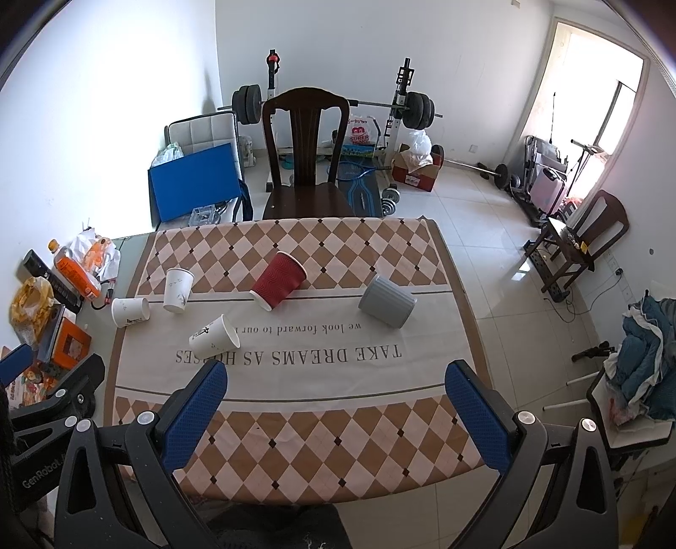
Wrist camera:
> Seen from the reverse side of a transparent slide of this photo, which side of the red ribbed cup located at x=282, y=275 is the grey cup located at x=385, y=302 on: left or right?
Left
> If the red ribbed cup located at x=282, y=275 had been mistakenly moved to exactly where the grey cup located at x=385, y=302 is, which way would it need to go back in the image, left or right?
Left
